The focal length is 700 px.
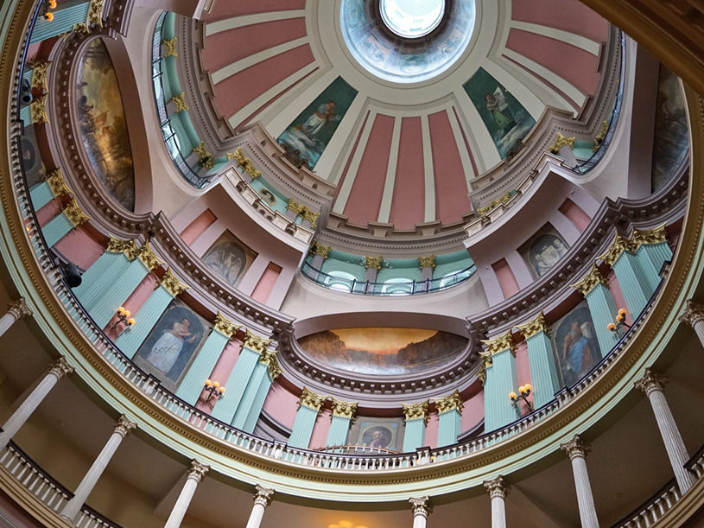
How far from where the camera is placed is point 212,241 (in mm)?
27391

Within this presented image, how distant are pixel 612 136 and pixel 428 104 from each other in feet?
44.8

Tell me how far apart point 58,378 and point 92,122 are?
33.0ft

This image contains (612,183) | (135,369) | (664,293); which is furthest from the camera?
(612,183)

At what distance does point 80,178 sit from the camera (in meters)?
22.6

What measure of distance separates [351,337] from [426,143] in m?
13.2

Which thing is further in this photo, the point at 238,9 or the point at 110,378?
the point at 238,9

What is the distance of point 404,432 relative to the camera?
78.9 ft

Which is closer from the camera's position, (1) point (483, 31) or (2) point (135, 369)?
(2) point (135, 369)

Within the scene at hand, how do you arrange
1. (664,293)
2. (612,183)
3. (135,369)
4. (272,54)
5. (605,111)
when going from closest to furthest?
(664,293) → (135,369) → (612,183) → (605,111) → (272,54)

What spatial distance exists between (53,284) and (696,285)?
50.3 ft

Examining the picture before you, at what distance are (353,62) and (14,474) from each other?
28.6 m

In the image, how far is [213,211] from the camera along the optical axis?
1109 inches

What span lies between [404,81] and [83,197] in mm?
20373

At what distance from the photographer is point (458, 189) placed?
34.7 m

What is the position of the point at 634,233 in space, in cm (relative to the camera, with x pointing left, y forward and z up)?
(-827, 2147, 89)

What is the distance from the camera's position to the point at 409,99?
37549 mm

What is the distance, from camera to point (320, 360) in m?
27.0

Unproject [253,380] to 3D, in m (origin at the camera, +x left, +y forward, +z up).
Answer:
(3.39, 23.81, -4.00)

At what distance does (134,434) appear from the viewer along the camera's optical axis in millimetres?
18437

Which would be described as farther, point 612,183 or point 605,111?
point 605,111

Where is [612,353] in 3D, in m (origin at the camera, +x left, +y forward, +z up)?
(-6.36, 17.85, -2.21)

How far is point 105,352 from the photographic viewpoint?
19054mm
